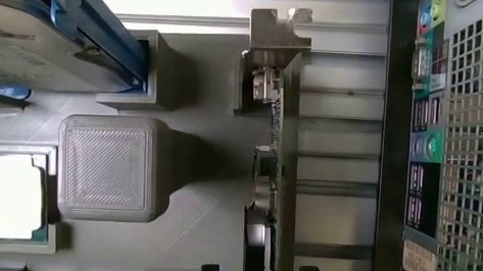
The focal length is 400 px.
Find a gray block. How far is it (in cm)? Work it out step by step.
Location: (108, 169)
Edge pixels: (115, 115), (115, 221)
Size in pixels = 221 − 115 = 106 px
Real size ≈ 2.9 cm
Distance = focal length × real size ÷ size in pixels = 400 × 2.9 ÷ 106 = 10.9 cm
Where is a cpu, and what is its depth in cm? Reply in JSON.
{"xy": [6, 198], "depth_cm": 23.8}
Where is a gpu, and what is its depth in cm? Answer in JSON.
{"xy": [257, 245], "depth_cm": 17.3}
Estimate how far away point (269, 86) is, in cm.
16.8
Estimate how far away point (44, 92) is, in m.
0.249
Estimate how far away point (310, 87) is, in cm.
25.0
